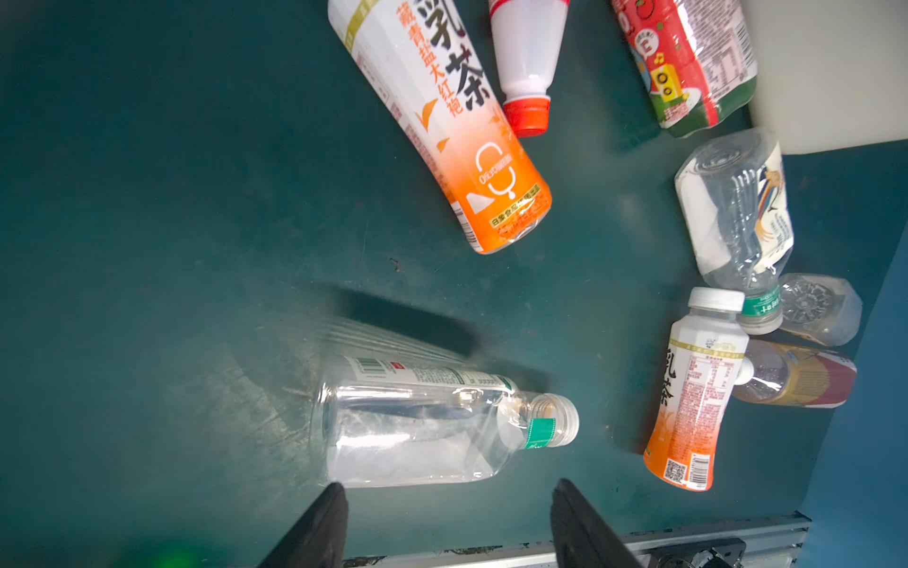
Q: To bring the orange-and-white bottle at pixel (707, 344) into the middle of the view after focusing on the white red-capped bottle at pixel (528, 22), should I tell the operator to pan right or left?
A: Right.
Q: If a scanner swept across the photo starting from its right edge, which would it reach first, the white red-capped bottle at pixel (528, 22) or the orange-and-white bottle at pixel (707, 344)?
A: The orange-and-white bottle.
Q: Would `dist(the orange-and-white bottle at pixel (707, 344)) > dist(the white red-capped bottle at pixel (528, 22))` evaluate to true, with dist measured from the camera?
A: Yes.
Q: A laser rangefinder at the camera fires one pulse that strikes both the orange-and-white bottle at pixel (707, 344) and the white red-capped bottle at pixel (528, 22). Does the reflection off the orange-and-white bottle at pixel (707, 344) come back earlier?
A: No.
